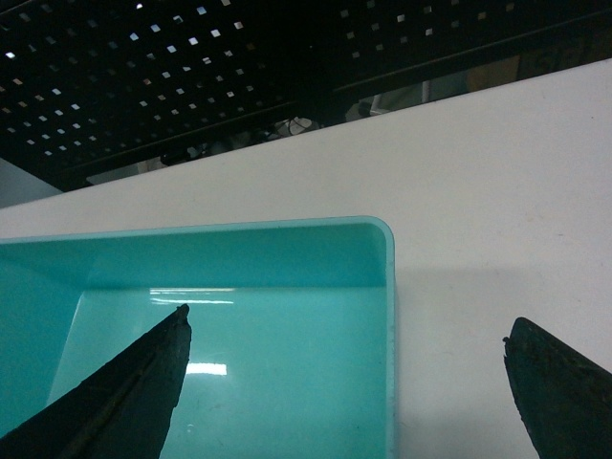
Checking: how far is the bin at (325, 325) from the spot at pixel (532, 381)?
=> About 19.8cm.
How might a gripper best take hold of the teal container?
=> It should grasp the container firmly by its raised rim, with one finger on each side of the wall.
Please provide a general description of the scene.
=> An open teal container rests on a pale, flat surface, with light reflected on its smooth interior. Two dark gripper fingers enter from the lower part of the view. A black panel perforated with small holes stands behind the surface.
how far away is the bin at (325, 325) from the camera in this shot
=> About 27.9cm.
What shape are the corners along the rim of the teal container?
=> The visible corner of the rim is rounded.
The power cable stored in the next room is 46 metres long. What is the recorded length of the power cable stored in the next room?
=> 46 metres
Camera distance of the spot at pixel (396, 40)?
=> Close to 50.5cm.
